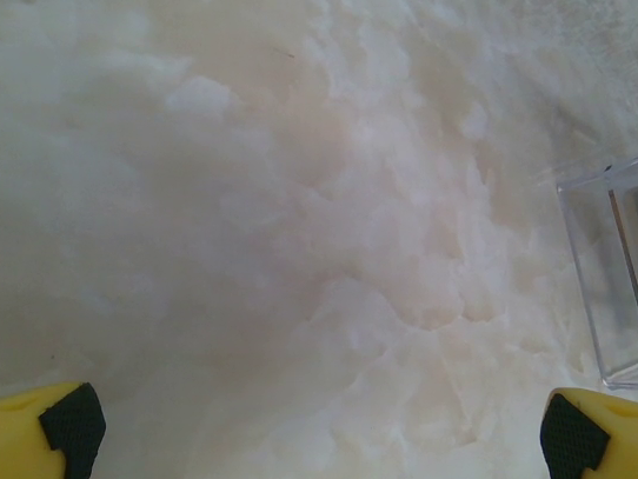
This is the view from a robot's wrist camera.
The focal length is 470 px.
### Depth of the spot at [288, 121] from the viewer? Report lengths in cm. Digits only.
15.2

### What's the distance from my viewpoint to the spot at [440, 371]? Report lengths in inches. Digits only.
6.5

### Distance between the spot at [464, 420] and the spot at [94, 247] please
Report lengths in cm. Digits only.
13.6

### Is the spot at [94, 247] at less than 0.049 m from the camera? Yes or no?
No.

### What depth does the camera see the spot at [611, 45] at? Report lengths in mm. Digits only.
348

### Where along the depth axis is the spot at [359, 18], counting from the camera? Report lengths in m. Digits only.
0.185

